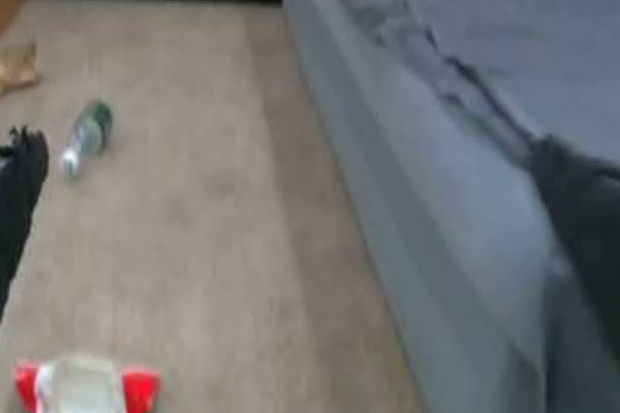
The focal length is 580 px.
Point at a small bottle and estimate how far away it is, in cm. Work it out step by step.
Location: (93, 125)
Edge pixels: (69, 177), (105, 105)
Span in pixels = √((105 - 69)² + (177 - 105)²) = 80 px
Physical span ≈ 14.0 cm
Distance from the camera = focal length × physical span / span in pixels = 580 × 14.0 / 80 = 101.5 cm
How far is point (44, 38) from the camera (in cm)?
155.4
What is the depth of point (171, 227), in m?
0.953
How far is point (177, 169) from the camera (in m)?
1.089
